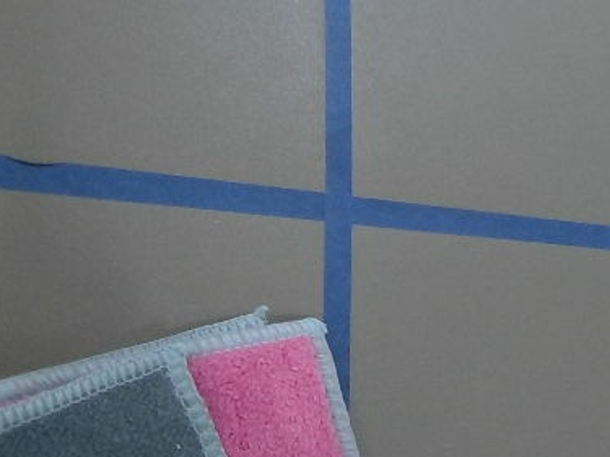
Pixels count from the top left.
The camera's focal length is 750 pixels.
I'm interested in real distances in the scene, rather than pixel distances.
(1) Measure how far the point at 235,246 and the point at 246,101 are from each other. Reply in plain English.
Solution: 5.0 cm
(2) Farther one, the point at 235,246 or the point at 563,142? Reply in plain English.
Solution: It would be the point at 563,142.
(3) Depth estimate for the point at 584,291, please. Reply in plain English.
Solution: I'd estimate 29.2 cm.
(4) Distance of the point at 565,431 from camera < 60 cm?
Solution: yes
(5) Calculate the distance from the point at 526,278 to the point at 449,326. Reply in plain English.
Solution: It's about 4.0 cm.
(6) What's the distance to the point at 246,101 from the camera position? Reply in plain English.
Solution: 25.8 cm, roughly.
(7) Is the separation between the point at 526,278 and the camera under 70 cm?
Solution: yes
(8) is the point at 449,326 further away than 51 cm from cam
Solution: no
